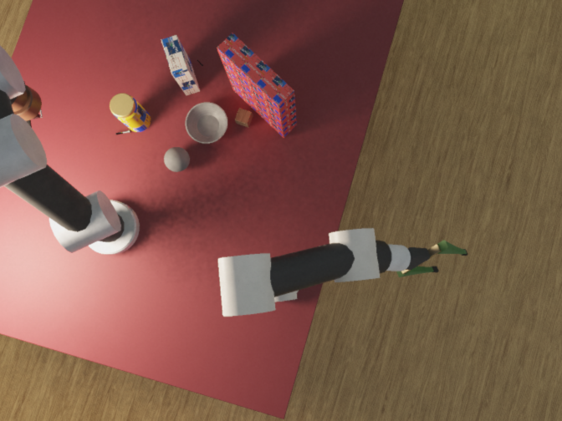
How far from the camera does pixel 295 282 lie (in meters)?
0.929

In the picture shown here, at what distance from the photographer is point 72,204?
118.1cm

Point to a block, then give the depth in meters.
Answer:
(243, 117), 1.465 meters

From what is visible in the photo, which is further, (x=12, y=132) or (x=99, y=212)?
(x=99, y=212)

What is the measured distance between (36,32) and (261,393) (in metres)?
1.173

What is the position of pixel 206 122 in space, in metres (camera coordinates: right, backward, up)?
(-0.205, -1.501, 0.242)

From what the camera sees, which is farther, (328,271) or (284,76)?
(284,76)

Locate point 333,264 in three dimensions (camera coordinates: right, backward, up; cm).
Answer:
(9.4, -97.0, -9.7)

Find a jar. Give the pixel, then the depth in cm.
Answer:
(130,112), 136.9 cm

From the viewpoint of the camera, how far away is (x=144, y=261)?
1.469 metres

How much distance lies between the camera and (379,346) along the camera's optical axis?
2.215 metres

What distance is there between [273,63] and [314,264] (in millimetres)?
762

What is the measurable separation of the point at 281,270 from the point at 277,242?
544 mm

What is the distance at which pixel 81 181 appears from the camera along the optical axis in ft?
4.928

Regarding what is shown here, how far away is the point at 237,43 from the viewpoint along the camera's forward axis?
1.228m

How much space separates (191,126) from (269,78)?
35.7 centimetres

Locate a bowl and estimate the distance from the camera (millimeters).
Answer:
[206,123], 1501 millimeters

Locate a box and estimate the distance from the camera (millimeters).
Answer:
[180, 65], 1358 millimeters

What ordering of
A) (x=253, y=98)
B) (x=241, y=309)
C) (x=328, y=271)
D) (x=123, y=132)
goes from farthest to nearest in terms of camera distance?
(x=123, y=132) → (x=253, y=98) → (x=328, y=271) → (x=241, y=309)

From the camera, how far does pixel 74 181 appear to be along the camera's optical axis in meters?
1.503

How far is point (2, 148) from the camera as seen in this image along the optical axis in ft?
3.192
